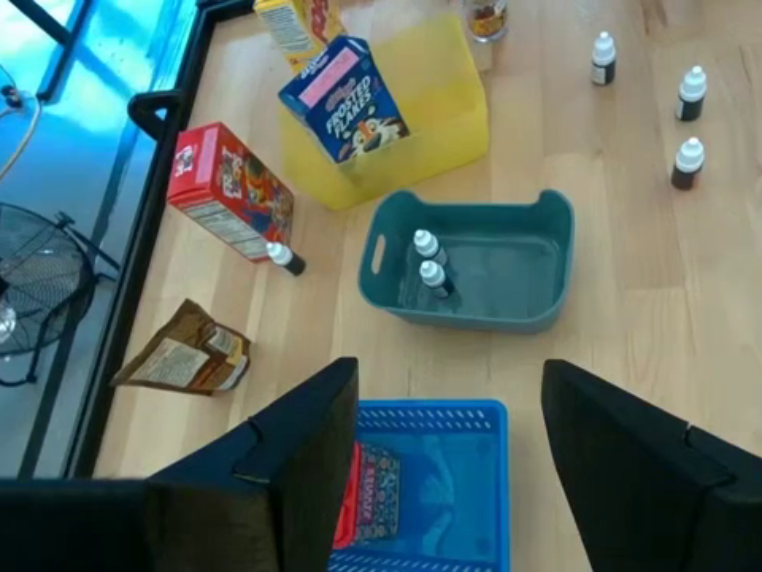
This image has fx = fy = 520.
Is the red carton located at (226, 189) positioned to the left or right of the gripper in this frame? left
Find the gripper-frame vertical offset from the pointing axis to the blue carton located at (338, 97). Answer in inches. up: 2.4 inches
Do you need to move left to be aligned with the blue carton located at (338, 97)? yes
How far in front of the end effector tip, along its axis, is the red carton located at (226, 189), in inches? 13.0 inches
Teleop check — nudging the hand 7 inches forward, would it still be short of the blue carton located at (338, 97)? yes
